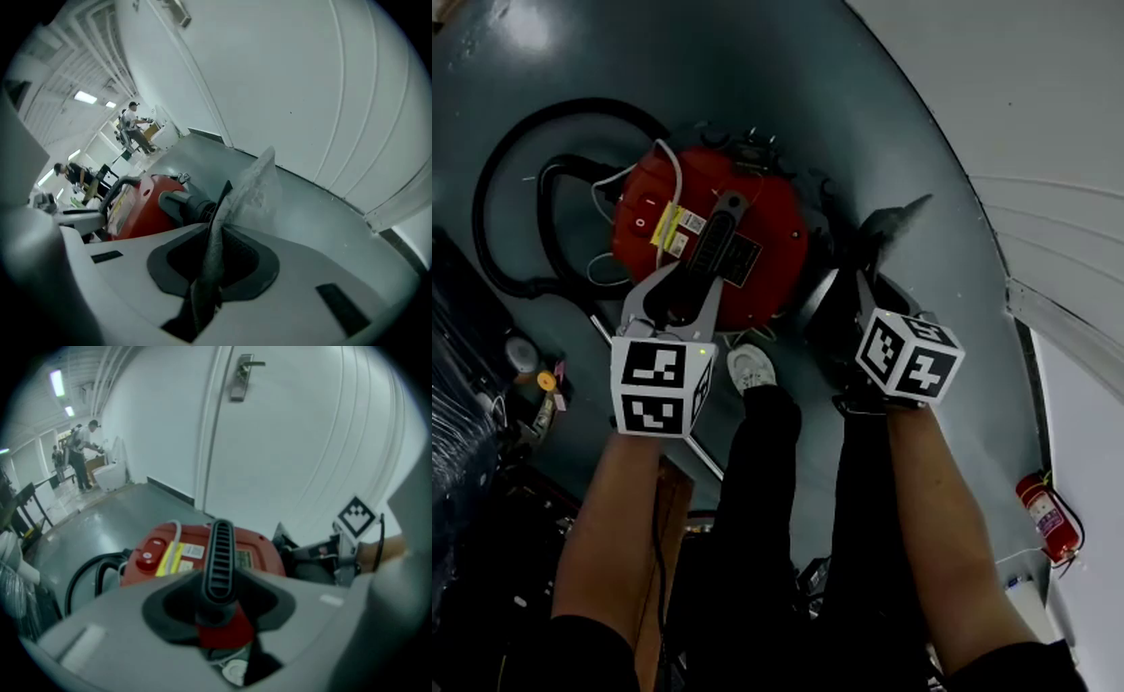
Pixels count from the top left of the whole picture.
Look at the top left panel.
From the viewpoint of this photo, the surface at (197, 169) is 835 mm away.
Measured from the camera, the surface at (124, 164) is 3274 mm away.
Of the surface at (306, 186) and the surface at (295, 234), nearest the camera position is the surface at (295, 234).
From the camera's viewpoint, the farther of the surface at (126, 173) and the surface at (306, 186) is the surface at (126, 173).
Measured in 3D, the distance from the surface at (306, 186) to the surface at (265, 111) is 393 mm.
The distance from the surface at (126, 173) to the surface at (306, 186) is 4834 mm.
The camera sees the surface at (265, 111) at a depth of 346 mm.
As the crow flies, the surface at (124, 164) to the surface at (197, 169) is 4345 mm.
